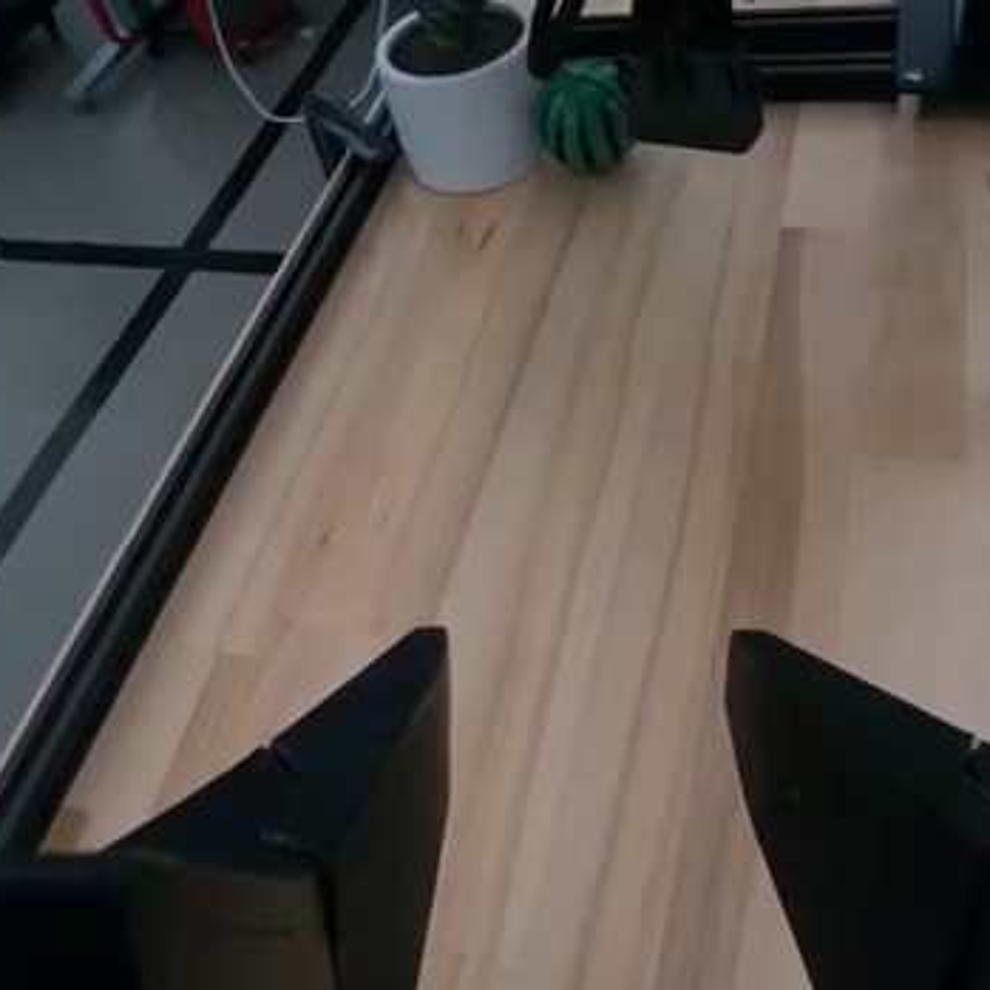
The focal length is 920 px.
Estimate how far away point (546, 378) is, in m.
0.46
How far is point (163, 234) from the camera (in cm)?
209.7
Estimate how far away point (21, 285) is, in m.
2.07
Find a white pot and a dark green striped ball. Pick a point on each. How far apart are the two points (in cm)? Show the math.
White pot: at (463, 114), depth ≈ 51.9 cm
Dark green striped ball: at (582, 109), depth ≈ 50.8 cm
Offset in the image plane ≈ 6.7 cm
Depth offset = 51.9 − 50.8 = 1.1 cm
Total distance = √(offset in the image plane² + depth offset²) = √(6.7² + 1.1²) = 6.8 cm
